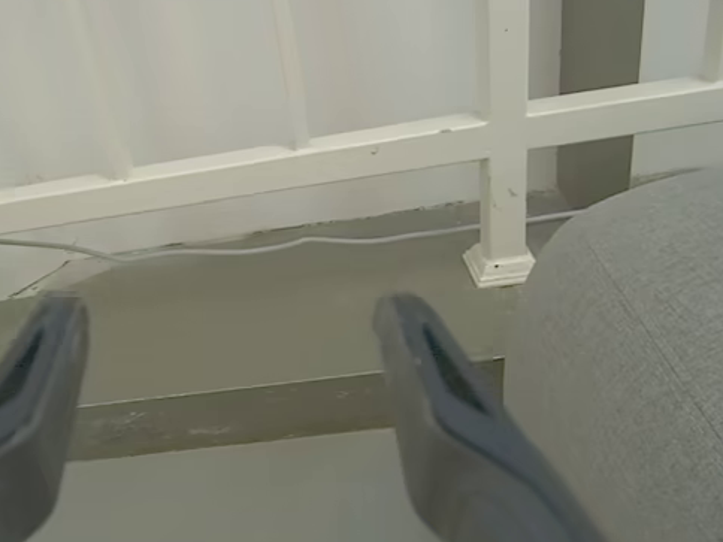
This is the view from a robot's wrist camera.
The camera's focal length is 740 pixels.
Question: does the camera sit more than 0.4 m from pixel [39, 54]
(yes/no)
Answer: yes

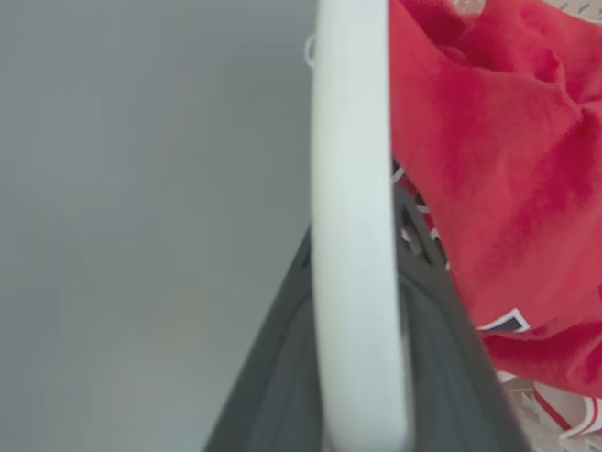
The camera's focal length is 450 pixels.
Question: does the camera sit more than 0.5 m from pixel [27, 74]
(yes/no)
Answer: no

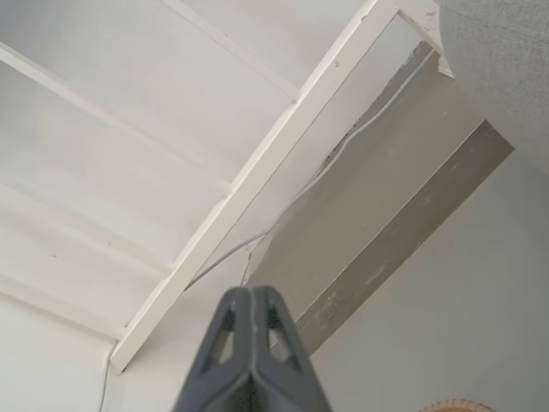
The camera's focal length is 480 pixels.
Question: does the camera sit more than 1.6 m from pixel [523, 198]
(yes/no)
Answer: no

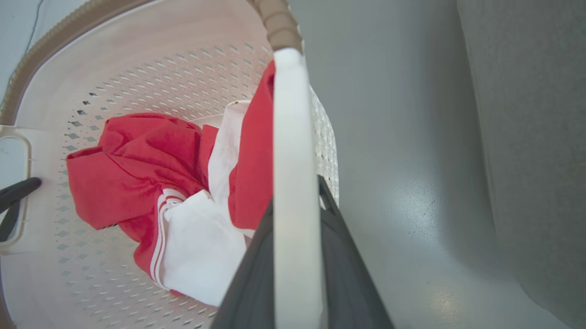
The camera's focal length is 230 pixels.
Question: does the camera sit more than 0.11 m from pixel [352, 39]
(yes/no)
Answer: yes

